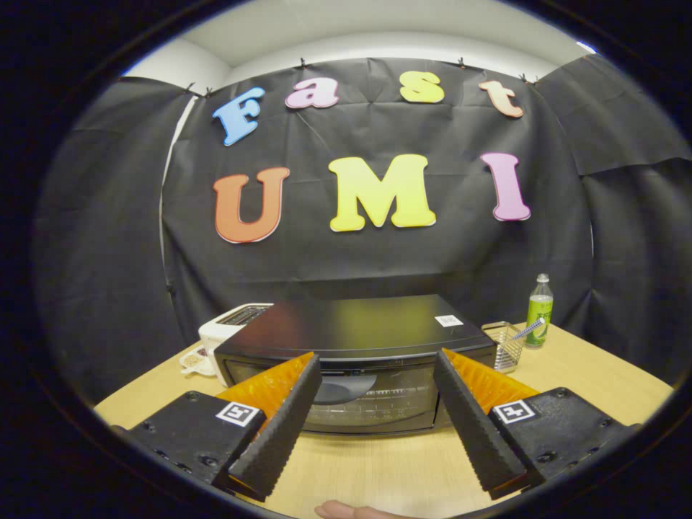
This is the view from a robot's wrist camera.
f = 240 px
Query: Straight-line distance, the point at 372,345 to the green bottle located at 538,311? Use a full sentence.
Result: The distance from the point at 372,345 to the green bottle located at 538,311 is 16.1 in.
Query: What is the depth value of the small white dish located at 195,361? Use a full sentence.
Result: Measured from the camera, the small white dish located at 195,361 is 17.8 in away.
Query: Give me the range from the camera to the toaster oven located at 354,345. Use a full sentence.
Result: The camera sees the toaster oven located at 354,345 at a depth of 9.3 in.
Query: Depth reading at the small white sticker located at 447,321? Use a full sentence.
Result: The small white sticker located at 447,321 lies at roughly 10.5 in from the camera.
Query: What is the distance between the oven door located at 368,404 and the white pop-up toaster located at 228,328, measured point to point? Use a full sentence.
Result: The vector from the oven door located at 368,404 to the white pop-up toaster located at 228,328 has a length of 11.6 in.
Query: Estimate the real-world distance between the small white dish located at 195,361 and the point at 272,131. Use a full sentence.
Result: The estimated distance from the point at 272,131 to the small white dish located at 195,361 is 37.4 in.
